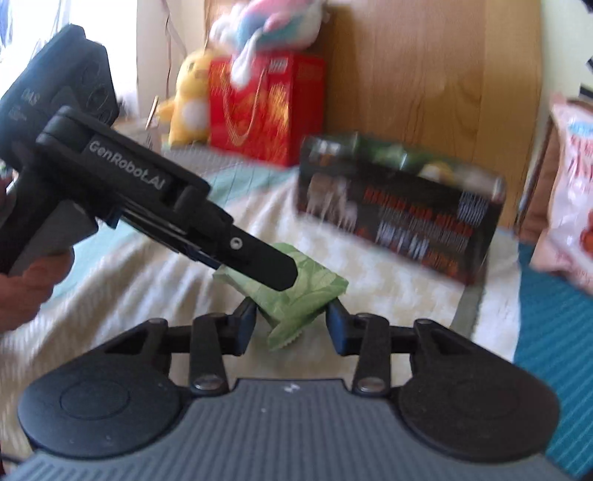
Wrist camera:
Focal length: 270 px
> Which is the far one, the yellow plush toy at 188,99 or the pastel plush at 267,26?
The yellow plush toy
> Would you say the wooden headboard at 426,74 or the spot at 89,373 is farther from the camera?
The wooden headboard at 426,74
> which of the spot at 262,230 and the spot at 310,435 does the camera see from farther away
The spot at 262,230
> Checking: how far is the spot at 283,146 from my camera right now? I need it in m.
0.435 m
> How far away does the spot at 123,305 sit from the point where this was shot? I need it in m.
0.165 m
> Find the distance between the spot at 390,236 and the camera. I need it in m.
0.241 m
